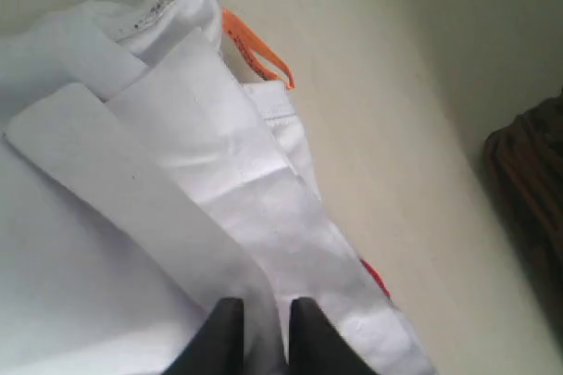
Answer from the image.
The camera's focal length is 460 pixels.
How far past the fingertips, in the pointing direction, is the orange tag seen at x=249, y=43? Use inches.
6.6

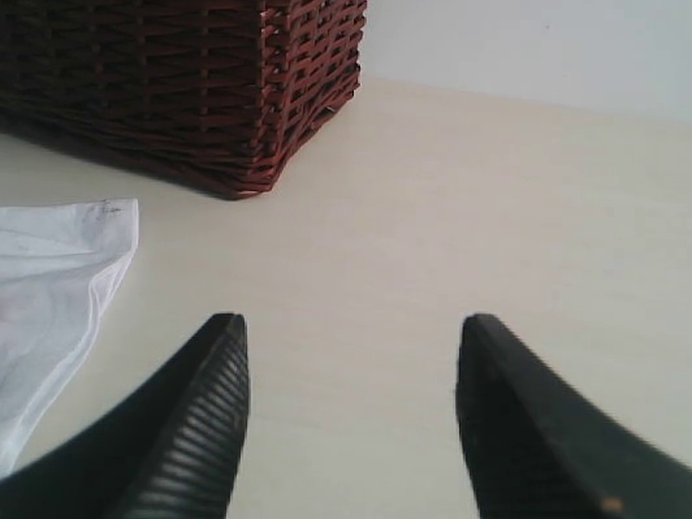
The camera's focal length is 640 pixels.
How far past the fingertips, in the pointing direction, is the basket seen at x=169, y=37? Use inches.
12.5

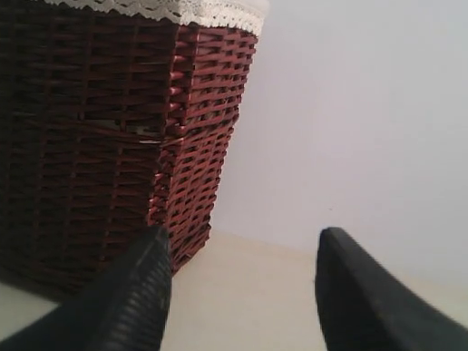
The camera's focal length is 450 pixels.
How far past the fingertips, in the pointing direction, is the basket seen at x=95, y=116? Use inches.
11.6

